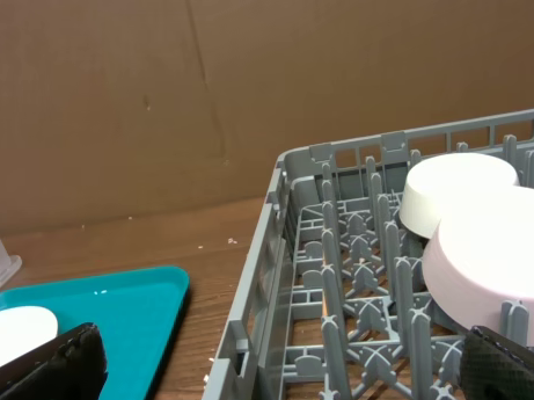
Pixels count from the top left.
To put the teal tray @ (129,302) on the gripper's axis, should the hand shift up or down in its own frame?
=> down
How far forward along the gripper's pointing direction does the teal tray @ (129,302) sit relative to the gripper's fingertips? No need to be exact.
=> approx. 28 centimetres
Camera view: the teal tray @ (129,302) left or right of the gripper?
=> left
